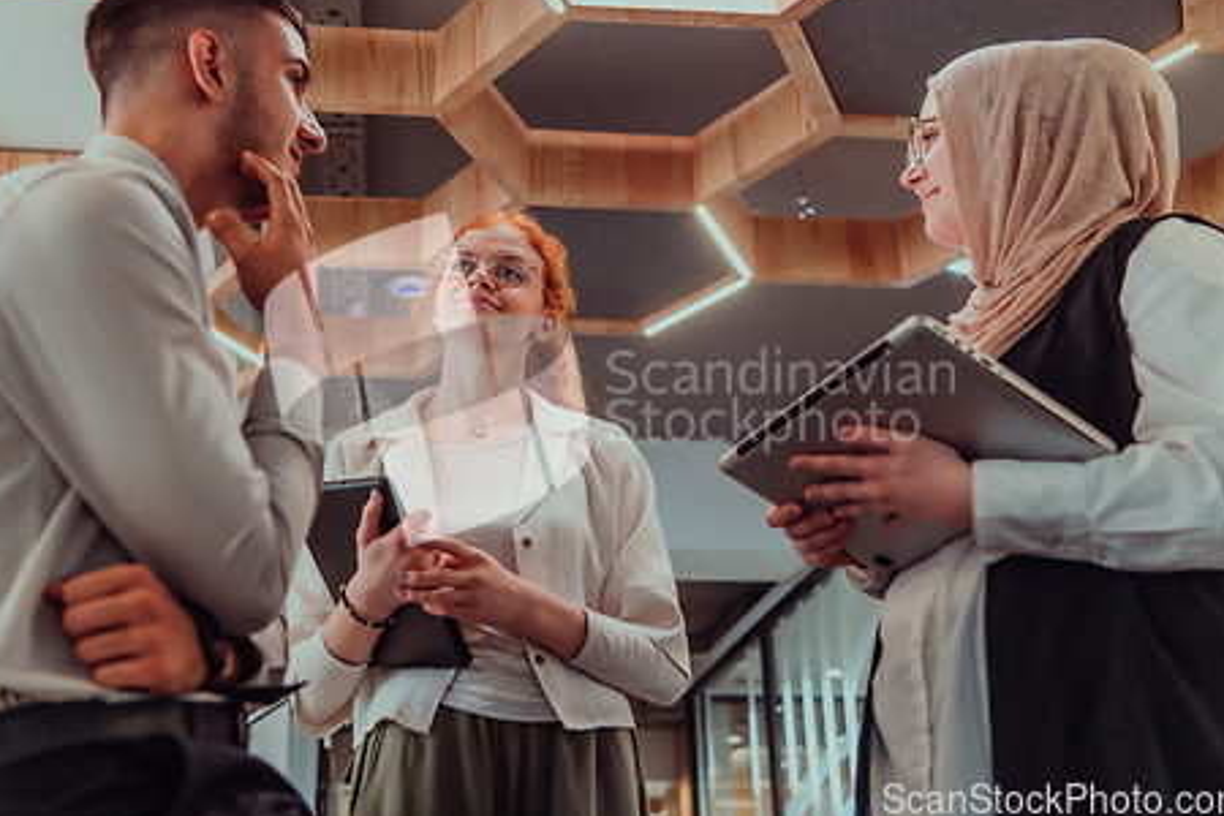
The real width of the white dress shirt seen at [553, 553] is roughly 1.5ft.
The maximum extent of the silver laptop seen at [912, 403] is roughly 1.1ft.
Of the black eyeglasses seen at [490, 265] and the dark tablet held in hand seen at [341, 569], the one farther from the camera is the black eyeglasses.
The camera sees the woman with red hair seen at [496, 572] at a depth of 5.6ft.
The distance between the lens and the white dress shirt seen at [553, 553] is 6.0ft.
